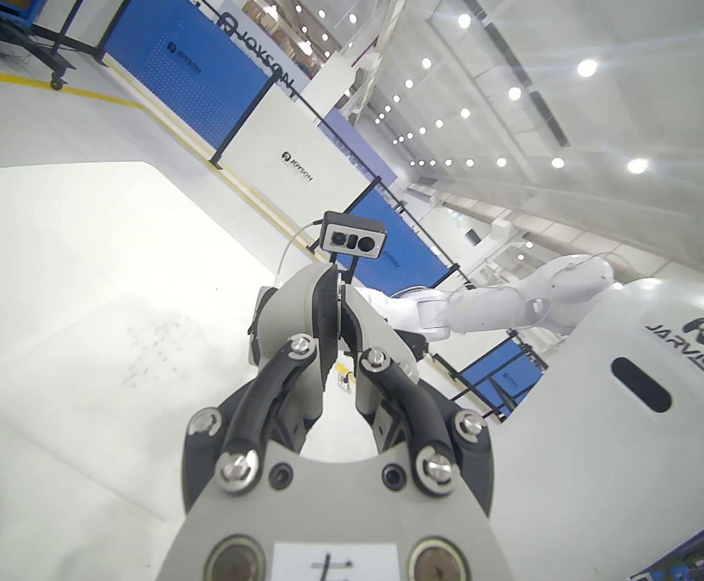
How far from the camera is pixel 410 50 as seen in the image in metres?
5.207

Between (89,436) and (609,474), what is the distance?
0.515 m

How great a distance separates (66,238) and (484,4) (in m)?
5.507

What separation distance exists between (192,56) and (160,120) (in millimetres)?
688

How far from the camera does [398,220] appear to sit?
10.828 feet

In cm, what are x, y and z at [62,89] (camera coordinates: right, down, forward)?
(-203.8, -142.1, 160.3)

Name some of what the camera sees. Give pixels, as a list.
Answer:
- key (339, 315)

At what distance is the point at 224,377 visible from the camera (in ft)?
1.276

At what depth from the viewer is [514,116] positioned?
474.0 cm

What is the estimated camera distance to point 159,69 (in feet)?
7.953

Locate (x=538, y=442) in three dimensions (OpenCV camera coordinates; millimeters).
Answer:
(237, 192, 337)

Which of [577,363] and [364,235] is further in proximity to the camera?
[577,363]

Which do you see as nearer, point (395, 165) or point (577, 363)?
point (577, 363)

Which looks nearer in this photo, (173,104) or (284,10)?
(173,104)

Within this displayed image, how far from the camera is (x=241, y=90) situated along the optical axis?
259.1cm

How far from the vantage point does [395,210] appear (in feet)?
10.669

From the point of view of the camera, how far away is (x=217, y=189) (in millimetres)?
2534

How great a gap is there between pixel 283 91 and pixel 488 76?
12.846ft
